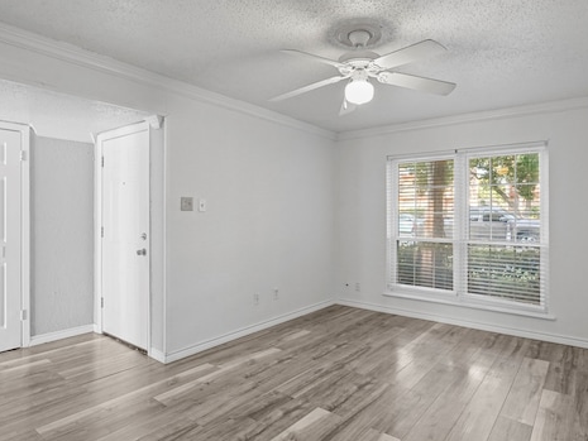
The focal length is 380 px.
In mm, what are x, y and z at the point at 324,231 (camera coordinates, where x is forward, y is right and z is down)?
(5381, 444, 157)

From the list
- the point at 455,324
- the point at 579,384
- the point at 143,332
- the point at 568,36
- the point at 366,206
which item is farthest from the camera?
the point at 366,206

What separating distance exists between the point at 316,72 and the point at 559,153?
106 inches

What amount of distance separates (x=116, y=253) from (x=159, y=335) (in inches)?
44.1

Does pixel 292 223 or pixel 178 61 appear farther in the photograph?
pixel 292 223

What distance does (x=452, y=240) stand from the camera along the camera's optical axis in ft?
14.9

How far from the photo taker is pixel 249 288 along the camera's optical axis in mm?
4291

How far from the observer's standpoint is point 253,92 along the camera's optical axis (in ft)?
12.3

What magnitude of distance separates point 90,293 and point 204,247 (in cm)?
164

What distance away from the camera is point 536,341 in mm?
3837

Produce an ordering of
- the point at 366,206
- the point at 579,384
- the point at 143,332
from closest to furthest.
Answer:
the point at 579,384 → the point at 143,332 → the point at 366,206

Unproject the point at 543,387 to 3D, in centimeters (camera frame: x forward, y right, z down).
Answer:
(284, 192, 128)

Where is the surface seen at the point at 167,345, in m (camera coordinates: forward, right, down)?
(3.51, -1.11, 1.11)

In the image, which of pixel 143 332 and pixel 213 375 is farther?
pixel 143 332

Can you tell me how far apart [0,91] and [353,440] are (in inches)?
132

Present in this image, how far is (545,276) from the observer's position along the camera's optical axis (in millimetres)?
3893

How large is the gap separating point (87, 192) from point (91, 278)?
0.97m

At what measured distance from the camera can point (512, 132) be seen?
13.1 feet

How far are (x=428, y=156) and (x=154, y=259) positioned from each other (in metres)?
3.37

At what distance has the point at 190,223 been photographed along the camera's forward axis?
368 centimetres

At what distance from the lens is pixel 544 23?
7.14 ft

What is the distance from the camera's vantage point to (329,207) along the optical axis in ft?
18.0

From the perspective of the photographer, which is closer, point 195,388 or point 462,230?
point 195,388
